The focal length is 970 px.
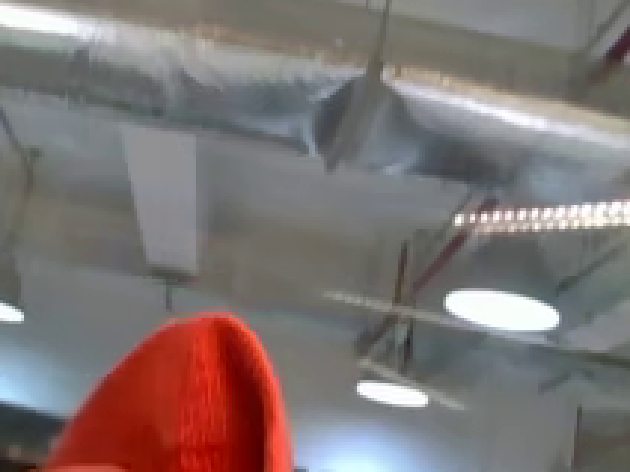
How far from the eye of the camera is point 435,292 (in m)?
3.699

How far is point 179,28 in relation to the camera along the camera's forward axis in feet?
7.729

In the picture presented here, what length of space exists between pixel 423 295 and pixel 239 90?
1.427m

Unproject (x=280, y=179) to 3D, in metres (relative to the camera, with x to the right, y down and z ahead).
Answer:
(-0.117, -0.178, 3.071)

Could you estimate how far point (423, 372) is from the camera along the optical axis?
3.988m

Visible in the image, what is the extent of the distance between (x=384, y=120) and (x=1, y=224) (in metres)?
1.644

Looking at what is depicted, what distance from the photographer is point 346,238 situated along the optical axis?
133.32 inches

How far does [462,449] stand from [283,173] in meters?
1.513

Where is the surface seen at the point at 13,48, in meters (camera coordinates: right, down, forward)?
(-0.820, -0.508, 2.552)

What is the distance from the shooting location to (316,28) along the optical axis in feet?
7.835

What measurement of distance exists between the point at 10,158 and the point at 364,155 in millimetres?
1218

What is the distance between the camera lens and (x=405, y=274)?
11.773ft

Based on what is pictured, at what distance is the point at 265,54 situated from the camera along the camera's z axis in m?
2.431

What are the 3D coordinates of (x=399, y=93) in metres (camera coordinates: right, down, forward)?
(0.208, -0.364, 2.506)

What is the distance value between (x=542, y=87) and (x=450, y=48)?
0.244 metres

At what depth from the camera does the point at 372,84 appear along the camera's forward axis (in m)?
2.478

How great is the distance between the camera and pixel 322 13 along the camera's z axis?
239.8 centimetres
